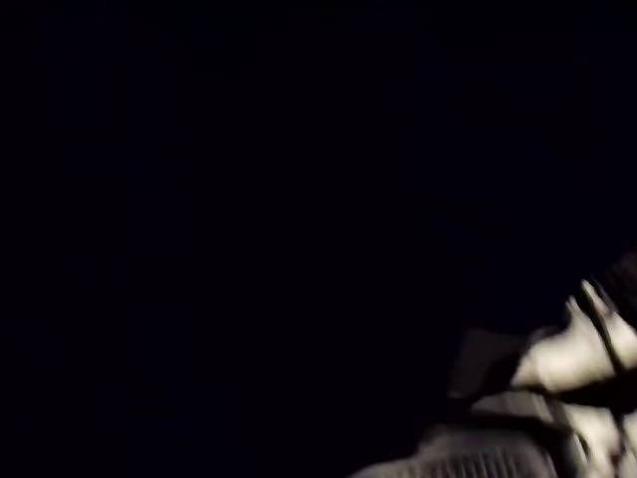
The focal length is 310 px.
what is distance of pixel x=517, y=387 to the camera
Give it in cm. Somewhere near 8.1 centimeters.
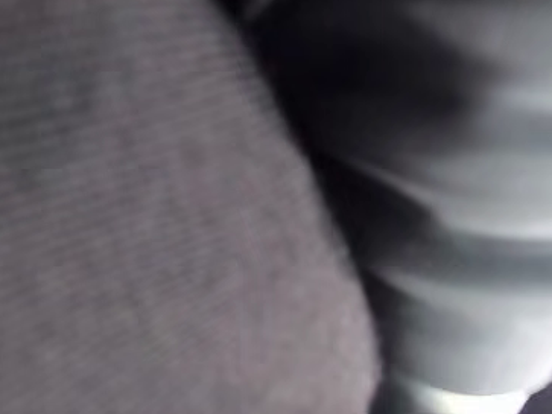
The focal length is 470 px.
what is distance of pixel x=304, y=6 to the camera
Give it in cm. Somewhere near 6.8 centimeters.
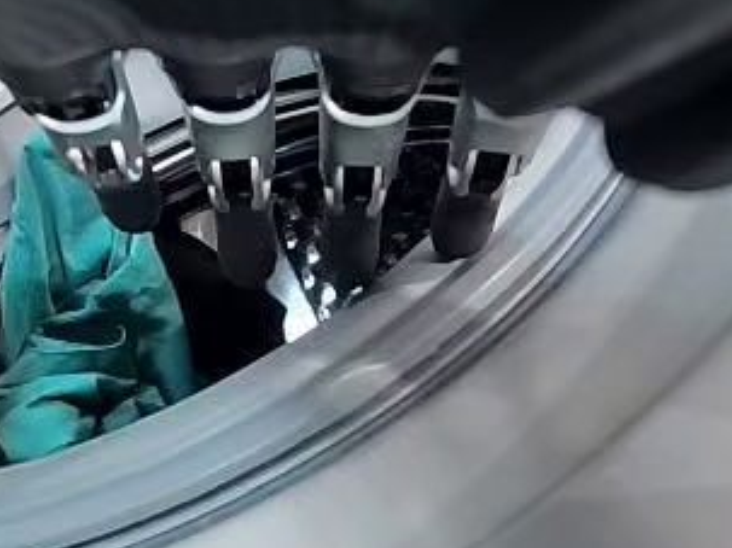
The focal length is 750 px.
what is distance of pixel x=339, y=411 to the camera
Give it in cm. Somewhere near 16.7 centimeters.
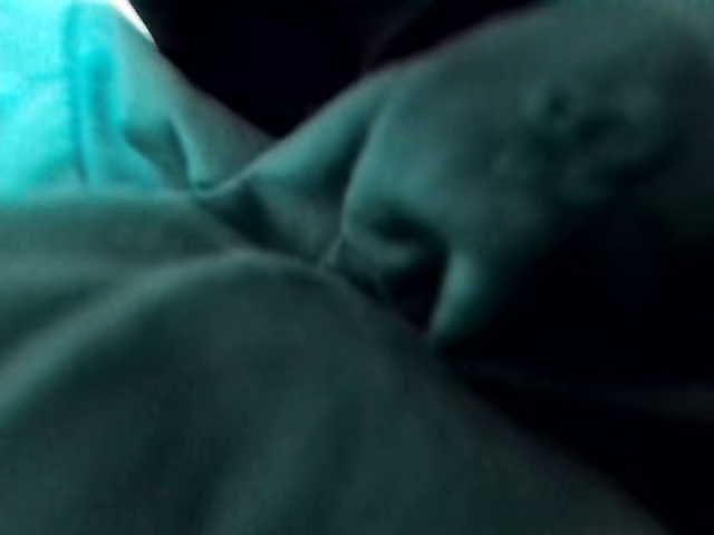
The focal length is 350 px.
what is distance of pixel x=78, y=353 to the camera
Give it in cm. Somewhere near 4.9 centimeters.
